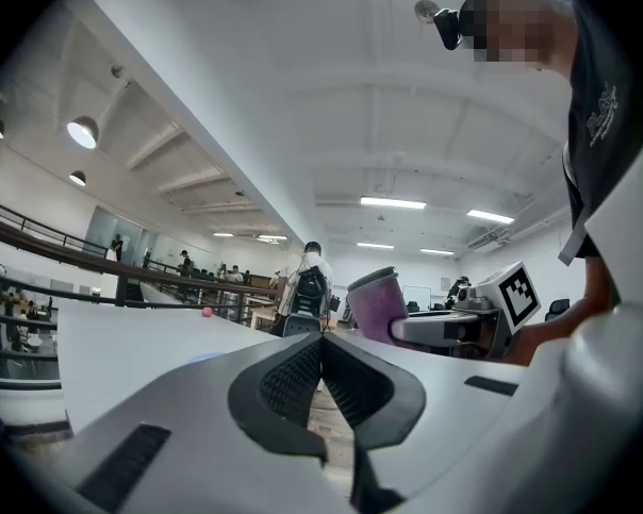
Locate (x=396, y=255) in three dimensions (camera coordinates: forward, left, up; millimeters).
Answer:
(6157, -3022, 37)

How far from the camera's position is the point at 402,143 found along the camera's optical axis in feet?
7.86

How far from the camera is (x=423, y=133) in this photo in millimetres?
2112

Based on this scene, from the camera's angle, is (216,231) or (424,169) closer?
(424,169)

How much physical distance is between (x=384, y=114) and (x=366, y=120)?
1.037 feet

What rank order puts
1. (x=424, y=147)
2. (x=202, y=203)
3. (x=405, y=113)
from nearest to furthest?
(x=405, y=113) < (x=424, y=147) < (x=202, y=203)

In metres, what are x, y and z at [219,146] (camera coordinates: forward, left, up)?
(1.145, 0.925, 1.011)

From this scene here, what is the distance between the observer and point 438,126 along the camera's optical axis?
1.90 m

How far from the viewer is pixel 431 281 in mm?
5780

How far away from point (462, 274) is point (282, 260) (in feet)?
24.05

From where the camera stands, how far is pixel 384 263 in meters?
6.14

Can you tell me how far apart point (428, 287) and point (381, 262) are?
7.142ft

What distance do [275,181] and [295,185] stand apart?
81.7cm

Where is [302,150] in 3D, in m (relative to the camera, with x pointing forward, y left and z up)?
(2.884, 0.371, 2.154)

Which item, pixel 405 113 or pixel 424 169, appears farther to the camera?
pixel 424 169

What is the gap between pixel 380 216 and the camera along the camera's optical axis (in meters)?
3.45

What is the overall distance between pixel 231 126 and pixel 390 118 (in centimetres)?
237.2

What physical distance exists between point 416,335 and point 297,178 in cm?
338.7

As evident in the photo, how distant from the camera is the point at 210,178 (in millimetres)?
3565

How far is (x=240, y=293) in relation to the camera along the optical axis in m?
1.77

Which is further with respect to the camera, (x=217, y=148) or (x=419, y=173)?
(x=419, y=173)

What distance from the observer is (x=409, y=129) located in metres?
2.12

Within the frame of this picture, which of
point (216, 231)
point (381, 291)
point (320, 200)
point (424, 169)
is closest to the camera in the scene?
point (381, 291)
